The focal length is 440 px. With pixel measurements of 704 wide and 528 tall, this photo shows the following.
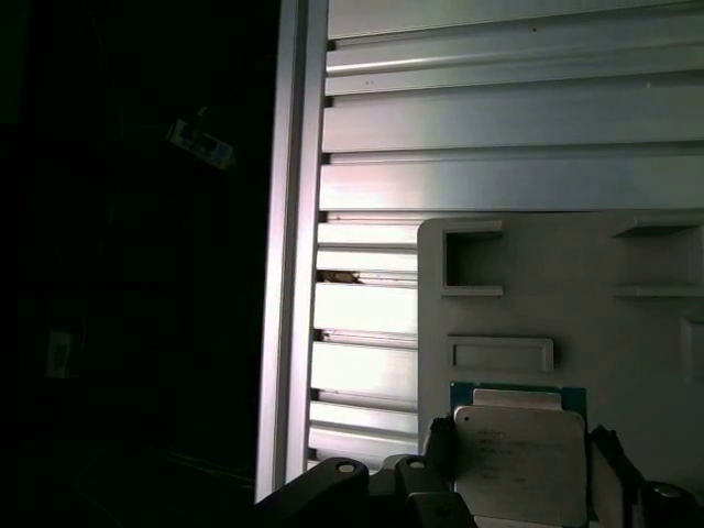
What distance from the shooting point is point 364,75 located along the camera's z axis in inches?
10.70

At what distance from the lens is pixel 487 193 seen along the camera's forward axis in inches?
9.89

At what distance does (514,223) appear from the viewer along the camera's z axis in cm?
24.1

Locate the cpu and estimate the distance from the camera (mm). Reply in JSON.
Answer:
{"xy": [519, 463], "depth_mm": 148}

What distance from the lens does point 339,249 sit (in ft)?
0.889

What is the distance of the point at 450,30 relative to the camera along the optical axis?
0.261m

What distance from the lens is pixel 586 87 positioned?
0.241m

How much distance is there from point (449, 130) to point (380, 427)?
181 millimetres

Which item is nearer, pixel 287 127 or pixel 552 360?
pixel 552 360

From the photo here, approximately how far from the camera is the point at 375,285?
26.4cm

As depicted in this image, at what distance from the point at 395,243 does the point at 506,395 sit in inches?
4.83

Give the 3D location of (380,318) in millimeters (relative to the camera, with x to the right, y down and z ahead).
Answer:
(18, 28, 262)

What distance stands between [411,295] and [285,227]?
0.089m

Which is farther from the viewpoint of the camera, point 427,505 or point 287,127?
point 287,127

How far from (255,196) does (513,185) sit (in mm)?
1000

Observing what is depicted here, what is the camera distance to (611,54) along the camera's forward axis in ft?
0.785

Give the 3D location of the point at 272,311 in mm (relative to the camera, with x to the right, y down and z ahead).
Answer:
(-49, 25, 273)

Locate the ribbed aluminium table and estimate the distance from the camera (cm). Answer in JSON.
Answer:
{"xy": [496, 121], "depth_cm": 25.2}
